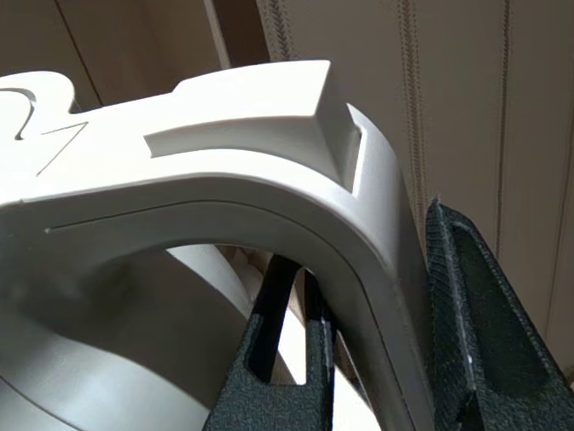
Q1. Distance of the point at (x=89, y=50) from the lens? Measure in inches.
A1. 14.9 in.

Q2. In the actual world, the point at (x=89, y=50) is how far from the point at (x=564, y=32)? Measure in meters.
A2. 0.461 m.

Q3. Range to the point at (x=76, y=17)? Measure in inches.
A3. 14.4 in.

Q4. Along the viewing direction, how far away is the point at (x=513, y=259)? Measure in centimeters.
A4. 75.2 cm.

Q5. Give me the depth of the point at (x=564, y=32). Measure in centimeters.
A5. 55.5 cm.

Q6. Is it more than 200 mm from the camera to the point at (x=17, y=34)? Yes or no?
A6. Yes.

